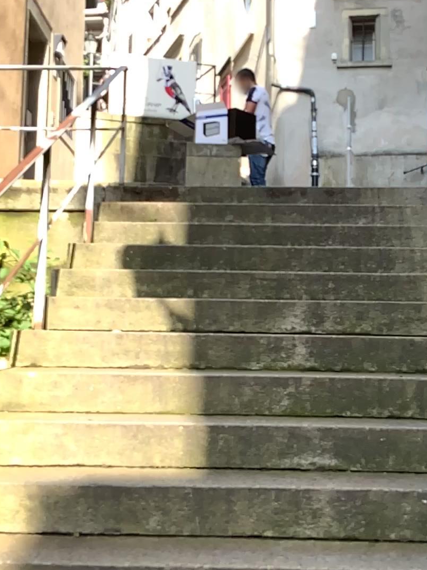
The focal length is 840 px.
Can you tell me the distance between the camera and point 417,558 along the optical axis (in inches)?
103

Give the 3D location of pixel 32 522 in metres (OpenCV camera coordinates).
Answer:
(-0.60, 0.78, 2.85)

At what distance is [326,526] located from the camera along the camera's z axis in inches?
110

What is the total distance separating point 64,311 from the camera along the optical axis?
4.20 metres

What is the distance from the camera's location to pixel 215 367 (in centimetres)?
363

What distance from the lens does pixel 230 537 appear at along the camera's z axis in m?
2.77

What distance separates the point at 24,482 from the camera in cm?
299

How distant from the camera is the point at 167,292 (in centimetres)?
437

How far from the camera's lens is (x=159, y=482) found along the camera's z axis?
118 inches

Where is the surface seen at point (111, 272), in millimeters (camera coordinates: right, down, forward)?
(-553, -69, 4633)

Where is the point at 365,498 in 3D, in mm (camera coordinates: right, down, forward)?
(522, 731, 2889)

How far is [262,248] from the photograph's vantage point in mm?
4889
